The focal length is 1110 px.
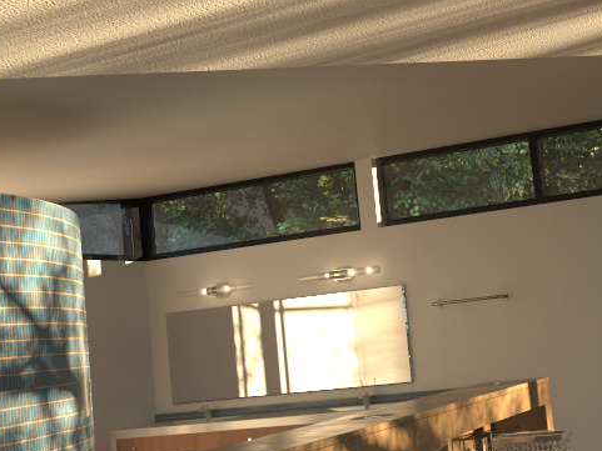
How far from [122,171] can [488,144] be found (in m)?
2.58

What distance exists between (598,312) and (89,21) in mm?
5014

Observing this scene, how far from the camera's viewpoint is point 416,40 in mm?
3255

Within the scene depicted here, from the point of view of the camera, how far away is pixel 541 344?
710 cm

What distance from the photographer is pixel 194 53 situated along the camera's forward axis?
2976 mm

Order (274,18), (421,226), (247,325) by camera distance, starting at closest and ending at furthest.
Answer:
(274,18), (421,226), (247,325)

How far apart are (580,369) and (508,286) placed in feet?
2.35

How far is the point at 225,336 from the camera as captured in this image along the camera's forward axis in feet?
27.1

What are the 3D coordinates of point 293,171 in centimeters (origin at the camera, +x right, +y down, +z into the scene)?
(-5, -39, 813)

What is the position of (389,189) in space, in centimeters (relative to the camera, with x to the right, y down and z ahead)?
(62, -26, 778)

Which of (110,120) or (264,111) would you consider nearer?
(110,120)

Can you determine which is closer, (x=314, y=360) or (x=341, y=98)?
(x=341, y=98)

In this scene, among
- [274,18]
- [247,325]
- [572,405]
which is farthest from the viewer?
[247,325]

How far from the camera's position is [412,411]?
3.57 m

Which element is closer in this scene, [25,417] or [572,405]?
[25,417]

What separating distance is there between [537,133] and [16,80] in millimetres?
4903

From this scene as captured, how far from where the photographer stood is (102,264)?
27.0 feet

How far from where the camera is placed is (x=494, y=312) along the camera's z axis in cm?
727

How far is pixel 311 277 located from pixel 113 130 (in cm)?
374

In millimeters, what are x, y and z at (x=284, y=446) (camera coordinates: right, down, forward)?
(-39, 561, 2851)

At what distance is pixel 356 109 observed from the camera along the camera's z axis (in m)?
4.57

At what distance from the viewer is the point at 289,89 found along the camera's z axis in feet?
12.2

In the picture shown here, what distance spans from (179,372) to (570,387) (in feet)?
9.77
